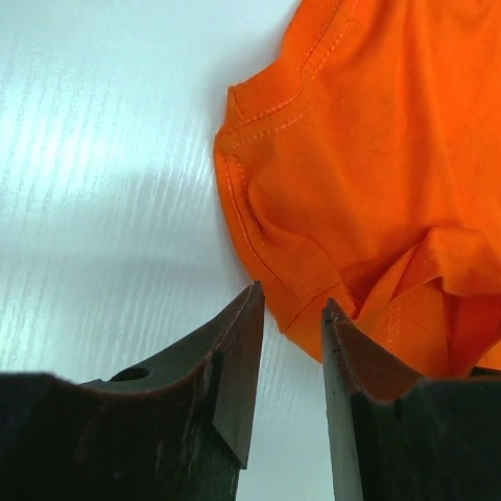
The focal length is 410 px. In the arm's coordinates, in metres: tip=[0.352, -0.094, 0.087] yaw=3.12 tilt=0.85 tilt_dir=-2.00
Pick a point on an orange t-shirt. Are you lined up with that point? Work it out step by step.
Orange t-shirt: at (425, 167)
Where the gripper would land if it went straight down: (236, 277)
Error right in the image ~ 0.112 m
Error up in the image ~ 0.060 m
Image right, in the arm's axes = (cos(yaw), sin(yaw)) = (cos(3.12), sin(3.12)) = (-1.000, 0.022)
Image up, in the arm's axes = (-sin(yaw), cos(yaw)) = (-0.022, -1.000)
Move = error right * image right + error up * image up = 0.112 * (-1.000, 0.022) + 0.060 * (-0.022, -1.000) = (-0.113, -0.058) m
New position = tip + move = (0.352, -0.094) + (-0.113, -0.058) = (0.239, -0.152) m
Length of the move = sqrt((-0.113)**2 + (-0.058)**2) = 0.127 m
Lined up (within 0.02 m)? 0.127 >= 0.02, so no
